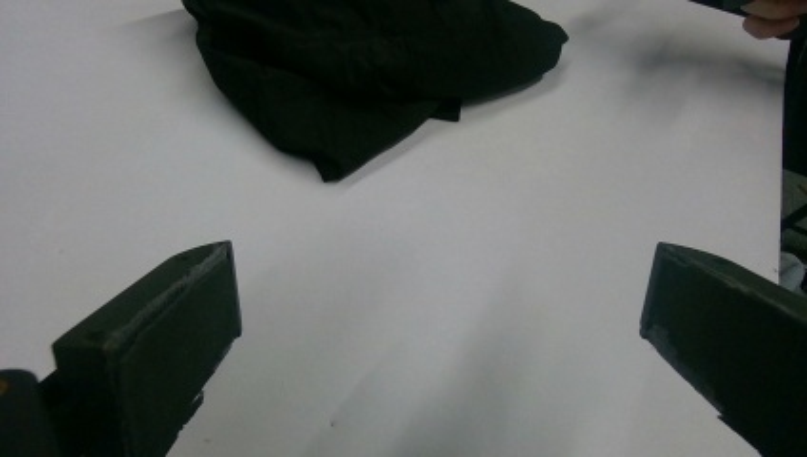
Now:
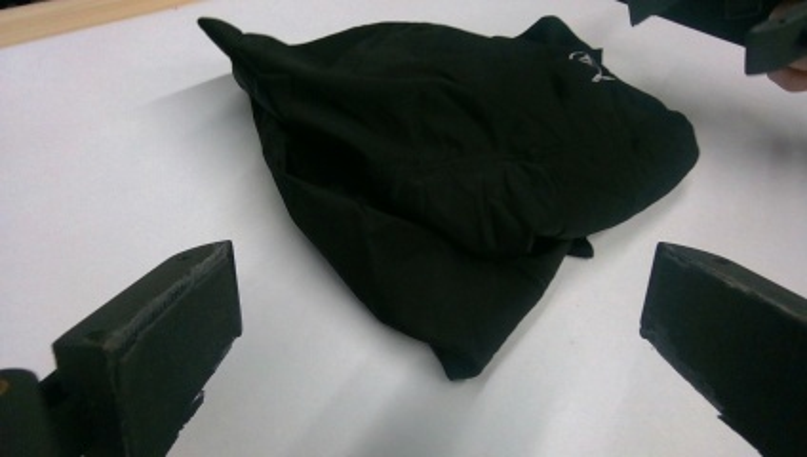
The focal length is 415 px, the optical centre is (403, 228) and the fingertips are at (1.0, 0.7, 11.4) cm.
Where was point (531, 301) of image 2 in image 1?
[393, 135]
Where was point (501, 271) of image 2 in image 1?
[367, 110]
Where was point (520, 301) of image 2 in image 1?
[383, 133]
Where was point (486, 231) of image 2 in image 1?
[348, 74]
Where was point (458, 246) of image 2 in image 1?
[332, 90]
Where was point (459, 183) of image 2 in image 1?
[333, 46]
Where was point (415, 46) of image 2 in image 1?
out of view
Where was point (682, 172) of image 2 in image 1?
[546, 64]
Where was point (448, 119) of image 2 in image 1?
[331, 7]
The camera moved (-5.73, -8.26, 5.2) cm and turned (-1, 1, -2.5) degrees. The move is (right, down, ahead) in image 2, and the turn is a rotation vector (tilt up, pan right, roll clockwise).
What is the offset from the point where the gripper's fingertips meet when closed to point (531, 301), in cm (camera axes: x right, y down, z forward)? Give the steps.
In image 1: (393, 135)
Lens distortion: small
Without the rotation = (393, 135) rotated by (1, -1, 2.5) degrees = (390, 127)
Disparity in y = 127 - 301 = -174 px
Pixels from centre = 127 - 228 = -101 px
Depth = (focal length * move down - pixels from centre * move ahead) / disparity = (415 * (-8.26) - (-101) * 5.2) / (-174) = (-3427.9 - (-525.2)) / (-174) = -2902.7 / (-174) = 16.7 cm
Right of the camera = (x - centre x) * depth / focal length = (531 - 403) * 16.7 / 415 = 5.2 cm
Down from the camera = (y - centre y) * depth / focal length = (301 - 228) * 16.7 / 415 = 2.9 cm
From the fingertips = (right, down, depth) - fingertips = (5.2, 2.9, 16.7) - (1.0, 0.7, 11.4) = (4.2, 2.2, 5.3) cm
Between the fingers? no
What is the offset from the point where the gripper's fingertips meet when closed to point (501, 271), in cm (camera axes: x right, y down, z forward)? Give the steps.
In image 1: (367, 110)
Lens distortion: small
Without the rotation = (367, 110) rotated by (1, -1, 2.5) degrees = (365, 100)
Disparity in y = 100 - 271 = -171 px
Pixels from centre = 100 - 228 = -128 px
Depth = (focal length * move down - pixels from centre * move ahead) / disparity = (415 * (-8.26) - (-128) * 5.2) / (-171) = (-3427.9 - (-665.6)) / (-171) = -2762.3 / (-171) = 16.2 cm
Right of the camera = (x - centre x) * depth / focal length = (501 - 403) * 16.2 / 415 = 3.8 cm
Down from the camera = (y - centre y) * depth / focal length = (271 - 228) * 16.2 / 415 = 1.7 cm
From the fingertips = (right, down, depth) - fingertips = (3.8, 1.7, 16.2) - (1.0, 0.7, 11.4) = (2.8, 1.0, 4.8) cm
Between the fingers? no
